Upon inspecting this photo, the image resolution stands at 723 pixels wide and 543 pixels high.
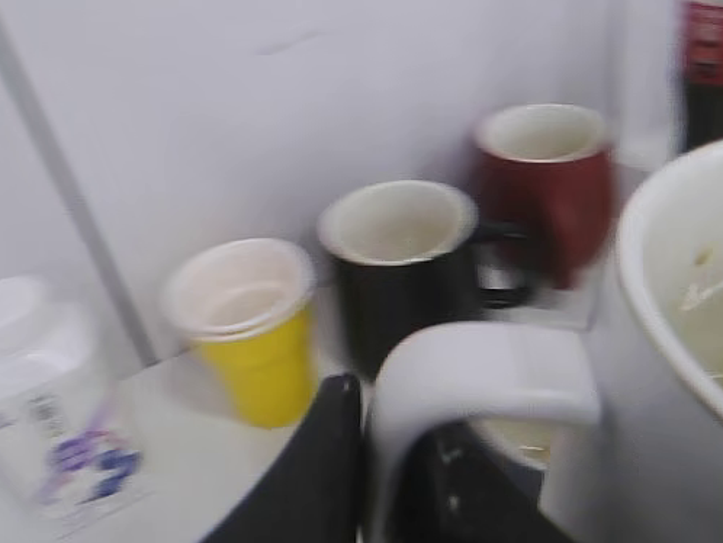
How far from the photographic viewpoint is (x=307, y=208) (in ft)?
1.518

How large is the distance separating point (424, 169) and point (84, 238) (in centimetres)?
22.9

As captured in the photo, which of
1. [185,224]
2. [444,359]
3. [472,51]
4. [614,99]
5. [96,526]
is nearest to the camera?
[444,359]

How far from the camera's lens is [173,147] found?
1.296 feet

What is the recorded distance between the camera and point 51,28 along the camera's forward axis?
337 mm

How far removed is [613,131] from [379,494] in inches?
21.16

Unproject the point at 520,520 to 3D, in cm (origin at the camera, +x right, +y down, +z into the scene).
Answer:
(1.7, 2.6, 7.8)

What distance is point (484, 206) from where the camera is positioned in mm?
458

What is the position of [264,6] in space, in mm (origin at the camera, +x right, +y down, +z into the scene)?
(-53, -145, 386)

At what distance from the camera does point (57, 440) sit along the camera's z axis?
33.1cm

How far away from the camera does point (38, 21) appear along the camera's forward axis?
13.10 inches

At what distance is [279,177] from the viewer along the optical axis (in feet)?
1.449

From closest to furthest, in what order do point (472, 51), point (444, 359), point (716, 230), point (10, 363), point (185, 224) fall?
point (444, 359), point (716, 230), point (10, 363), point (185, 224), point (472, 51)

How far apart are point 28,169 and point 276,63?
0.472 feet

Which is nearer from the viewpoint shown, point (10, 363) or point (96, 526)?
point (10, 363)

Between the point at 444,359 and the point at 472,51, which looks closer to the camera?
the point at 444,359

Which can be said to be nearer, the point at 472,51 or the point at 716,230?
the point at 716,230

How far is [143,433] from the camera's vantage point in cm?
40.8

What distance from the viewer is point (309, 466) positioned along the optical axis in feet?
0.291

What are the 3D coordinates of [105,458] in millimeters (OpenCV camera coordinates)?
(-122, 89, 348)

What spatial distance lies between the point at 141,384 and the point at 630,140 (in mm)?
420

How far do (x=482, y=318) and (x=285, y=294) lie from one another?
113mm

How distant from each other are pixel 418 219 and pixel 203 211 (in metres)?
0.128
